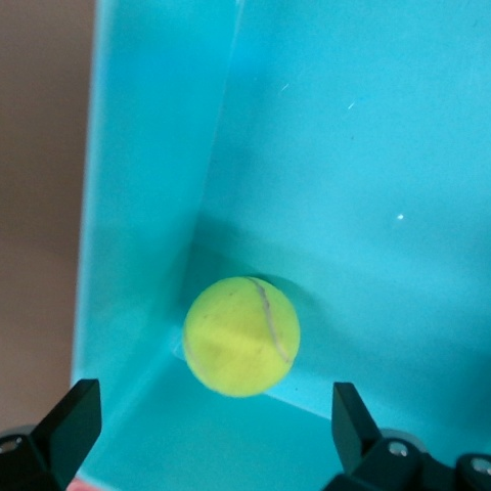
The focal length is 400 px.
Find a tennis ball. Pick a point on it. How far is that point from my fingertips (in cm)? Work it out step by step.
Where the fingertips would meet: pixel (220, 391), depth ≈ 16.4 cm
Tennis ball: pixel (240, 335), depth ≈ 20.8 cm
Forward = object depth - fingertip depth = 20.8 - 16.4 = 4.4 cm
Right of the fingertips ≈ 0.8 cm
Down from the fingertips ≈ -1.4 cm
Total distance = √(forward² + right² + down²) = √(4.4² + 0.8² + (-1.4)²) = 4.7 cm
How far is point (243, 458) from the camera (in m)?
0.226
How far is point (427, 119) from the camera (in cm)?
18.4
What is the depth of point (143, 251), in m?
0.191
